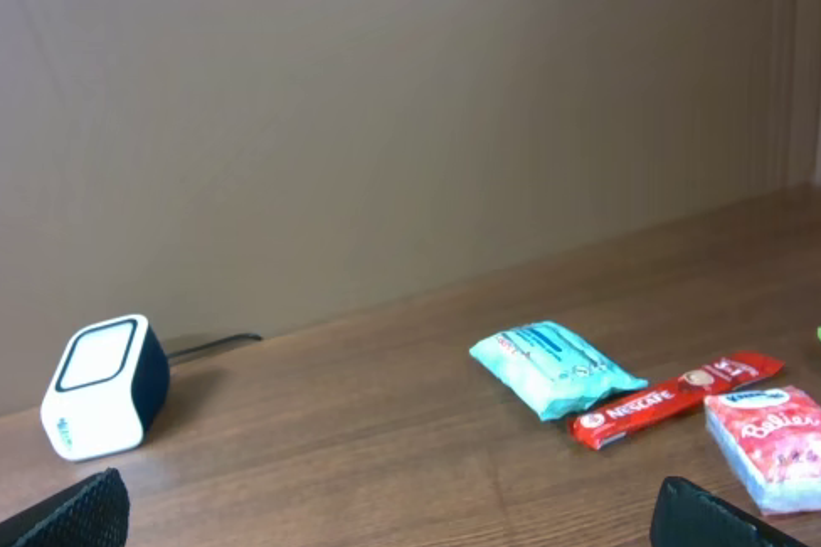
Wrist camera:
1. In which direction and by how much should the end effector translate sideways to align with the red stick packet?
6.9 inches right
2. By how much should the gripper move forward to bring its tips level with the red stick packet?
8.9 inches
